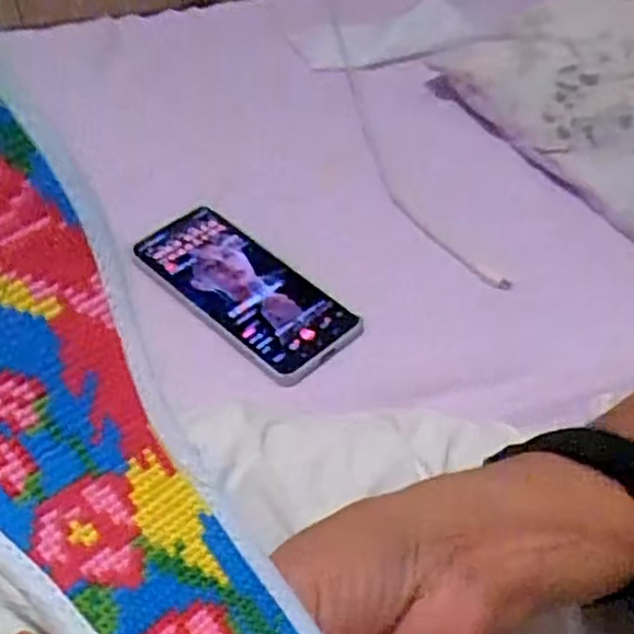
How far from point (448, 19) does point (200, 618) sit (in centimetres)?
81.6

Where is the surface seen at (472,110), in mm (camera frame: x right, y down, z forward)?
(132, -175, 701)

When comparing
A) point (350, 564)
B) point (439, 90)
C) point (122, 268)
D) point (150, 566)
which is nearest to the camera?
point (150, 566)

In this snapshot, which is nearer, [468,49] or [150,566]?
[150,566]

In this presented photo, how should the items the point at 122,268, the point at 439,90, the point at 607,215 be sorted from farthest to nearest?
1. the point at 439,90
2. the point at 607,215
3. the point at 122,268

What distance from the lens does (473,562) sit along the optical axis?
240 mm

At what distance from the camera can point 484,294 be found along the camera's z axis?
56.1 centimetres

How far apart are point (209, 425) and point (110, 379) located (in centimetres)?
15.6

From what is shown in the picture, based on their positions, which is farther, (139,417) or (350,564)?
(350,564)

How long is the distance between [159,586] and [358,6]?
908mm

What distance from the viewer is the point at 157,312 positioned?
0.512 m

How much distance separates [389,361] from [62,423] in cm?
34.0

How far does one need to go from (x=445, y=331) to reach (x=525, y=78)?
277 mm

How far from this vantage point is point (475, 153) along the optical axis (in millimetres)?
669

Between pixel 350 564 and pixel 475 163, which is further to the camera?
pixel 475 163

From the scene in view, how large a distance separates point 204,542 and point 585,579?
0.142 m

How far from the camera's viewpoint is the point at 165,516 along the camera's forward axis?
19.2cm

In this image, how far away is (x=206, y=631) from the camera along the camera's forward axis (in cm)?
18.6

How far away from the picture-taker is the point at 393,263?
56.9cm

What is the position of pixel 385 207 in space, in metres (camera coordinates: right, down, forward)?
(0.053, -0.083, 0.620)

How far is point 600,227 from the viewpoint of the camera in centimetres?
61.7

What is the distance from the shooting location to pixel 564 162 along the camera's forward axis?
65.4cm

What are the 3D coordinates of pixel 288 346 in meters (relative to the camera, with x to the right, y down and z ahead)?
(-0.019, 0.020, 0.503)
